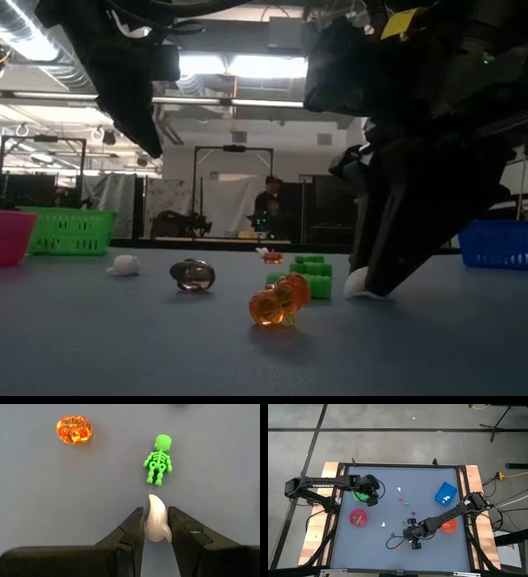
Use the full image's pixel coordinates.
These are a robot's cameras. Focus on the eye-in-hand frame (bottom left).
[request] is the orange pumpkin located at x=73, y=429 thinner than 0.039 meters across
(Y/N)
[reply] Y.
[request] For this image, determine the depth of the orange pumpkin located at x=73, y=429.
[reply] 0.105 meters.
